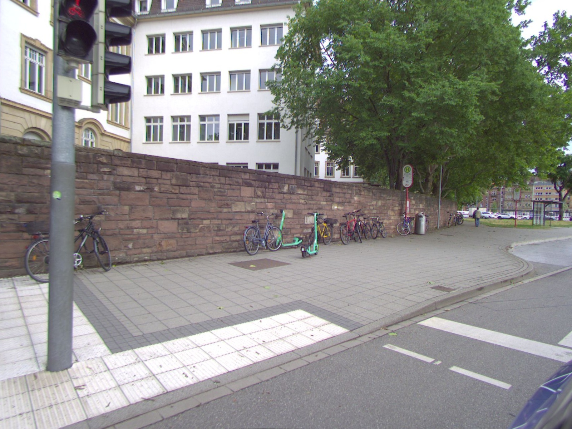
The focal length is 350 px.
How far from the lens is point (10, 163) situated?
5511 millimetres

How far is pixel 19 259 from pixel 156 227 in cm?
261

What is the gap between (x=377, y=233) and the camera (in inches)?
659

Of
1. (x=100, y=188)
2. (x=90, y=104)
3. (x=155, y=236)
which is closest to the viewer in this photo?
(x=90, y=104)

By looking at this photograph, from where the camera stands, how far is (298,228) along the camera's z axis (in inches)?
463

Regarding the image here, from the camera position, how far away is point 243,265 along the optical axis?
767cm

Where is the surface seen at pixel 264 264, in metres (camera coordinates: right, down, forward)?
(-0.48, 1.07, 7.94)

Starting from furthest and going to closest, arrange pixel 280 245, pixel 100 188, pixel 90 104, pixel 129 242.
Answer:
pixel 280 245 > pixel 129 242 > pixel 100 188 > pixel 90 104

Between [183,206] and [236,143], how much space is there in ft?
59.9

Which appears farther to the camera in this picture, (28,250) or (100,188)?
(100,188)

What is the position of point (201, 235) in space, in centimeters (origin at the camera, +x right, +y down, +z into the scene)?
(-210, 50, 869)

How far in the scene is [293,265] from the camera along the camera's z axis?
797cm

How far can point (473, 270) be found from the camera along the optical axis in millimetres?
8630

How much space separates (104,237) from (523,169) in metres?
36.2

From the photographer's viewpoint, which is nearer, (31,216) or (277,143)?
(31,216)

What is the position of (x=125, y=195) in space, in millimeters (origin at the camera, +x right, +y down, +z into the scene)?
(-3301, -379, 7104)

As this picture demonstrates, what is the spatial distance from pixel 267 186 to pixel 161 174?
11.9ft

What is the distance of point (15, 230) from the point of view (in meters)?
5.69

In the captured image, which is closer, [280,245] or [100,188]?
[100,188]

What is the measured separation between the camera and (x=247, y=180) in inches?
387

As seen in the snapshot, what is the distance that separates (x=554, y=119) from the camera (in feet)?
71.8

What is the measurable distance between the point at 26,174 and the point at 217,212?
427 cm

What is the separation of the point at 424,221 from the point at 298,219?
44.1ft
